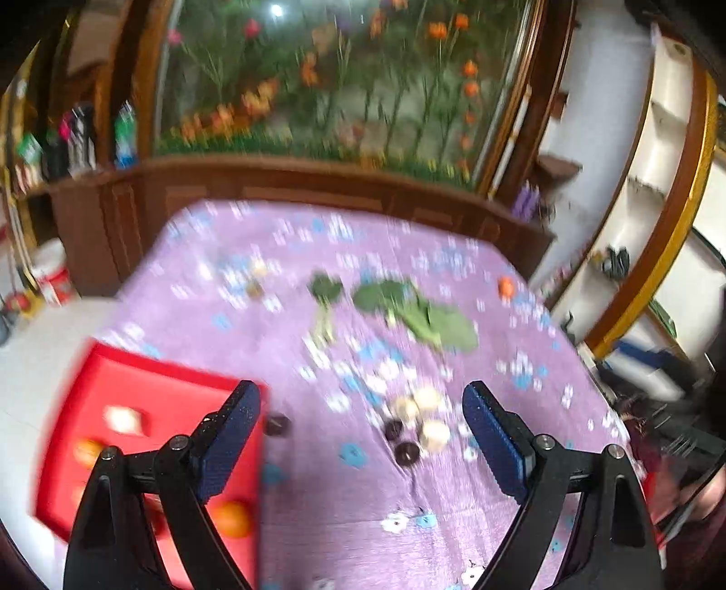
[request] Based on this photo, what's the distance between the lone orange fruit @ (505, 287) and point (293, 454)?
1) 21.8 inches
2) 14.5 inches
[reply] 1
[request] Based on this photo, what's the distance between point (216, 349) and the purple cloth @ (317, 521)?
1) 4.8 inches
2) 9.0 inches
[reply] 2
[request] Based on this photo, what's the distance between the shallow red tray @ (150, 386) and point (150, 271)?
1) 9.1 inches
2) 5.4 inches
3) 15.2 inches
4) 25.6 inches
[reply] 1
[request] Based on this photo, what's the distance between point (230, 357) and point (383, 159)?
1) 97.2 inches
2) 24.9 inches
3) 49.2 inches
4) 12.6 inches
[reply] 3
